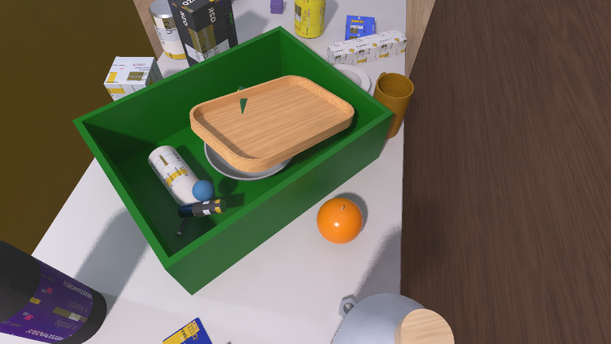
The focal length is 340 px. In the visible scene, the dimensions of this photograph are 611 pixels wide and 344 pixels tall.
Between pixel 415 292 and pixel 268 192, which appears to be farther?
pixel 415 292

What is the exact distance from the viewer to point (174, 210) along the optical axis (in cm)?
57.5

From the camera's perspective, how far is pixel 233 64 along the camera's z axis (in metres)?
0.649

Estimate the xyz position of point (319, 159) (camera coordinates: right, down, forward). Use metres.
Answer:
(0.020, -0.018, 0.494)

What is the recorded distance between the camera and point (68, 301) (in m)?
0.407

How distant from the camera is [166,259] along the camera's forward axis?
0.408m

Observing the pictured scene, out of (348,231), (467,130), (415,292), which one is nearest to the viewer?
(348,231)

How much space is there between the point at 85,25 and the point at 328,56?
0.765m

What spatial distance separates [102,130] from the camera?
56.1 centimetres

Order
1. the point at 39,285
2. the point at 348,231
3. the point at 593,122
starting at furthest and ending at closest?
the point at 348,231
the point at 39,285
the point at 593,122

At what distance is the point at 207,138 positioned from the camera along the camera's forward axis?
47.7cm

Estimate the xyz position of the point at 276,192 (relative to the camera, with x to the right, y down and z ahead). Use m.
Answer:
(-0.040, 0.028, 0.463)

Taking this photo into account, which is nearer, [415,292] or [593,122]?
[593,122]

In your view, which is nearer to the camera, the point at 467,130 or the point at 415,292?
the point at 467,130

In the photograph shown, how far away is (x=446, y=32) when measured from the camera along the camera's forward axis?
0.848 metres

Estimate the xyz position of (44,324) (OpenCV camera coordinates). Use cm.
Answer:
(-29.1, 17.0, 38.3)

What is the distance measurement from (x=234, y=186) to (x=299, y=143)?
17.9 centimetres

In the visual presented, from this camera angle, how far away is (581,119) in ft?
1.042

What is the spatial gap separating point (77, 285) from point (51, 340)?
66mm

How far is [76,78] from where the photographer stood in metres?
1.024

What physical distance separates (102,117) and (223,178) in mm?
211

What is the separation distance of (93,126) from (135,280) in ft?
0.820

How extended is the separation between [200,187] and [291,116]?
18.3 cm
